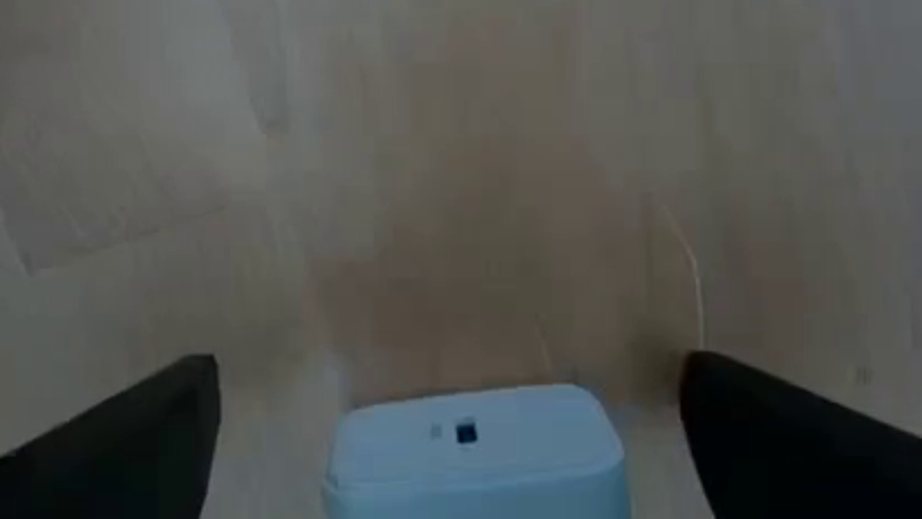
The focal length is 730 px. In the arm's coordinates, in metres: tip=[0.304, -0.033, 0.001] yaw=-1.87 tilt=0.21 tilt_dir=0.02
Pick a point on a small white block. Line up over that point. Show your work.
Small white block: at (484, 515)
Going straight down, the gripper lands at: (451, 377)
Offset right in the image ≈ 0.003 m
Offset up in the image ≈ -0.007 m
Image right, in the arm's axes = (cos(yaw), sin(yaw)) = (cos(-1.87), sin(-1.87)) = (-0.295, -0.956)
Image up, in the arm's axes = (-sin(yaw), cos(yaw)) = (0.956, -0.295)
Move = offset right · image right + offset up · image up = 0.003 · (-0.295, -0.956) + (-0.007) · (0.956, -0.295) = (-0.008, -0.001) m
Goal = tip + move = (0.304, -0.033) + (-0.008, -0.001) = (0.296, -0.034) m
Length of the move = √((-0.008)² + (-0.001)²) = 0.008 m
Lined up before moving (within 0.02 m)? 0.008 < 0.02, so yes
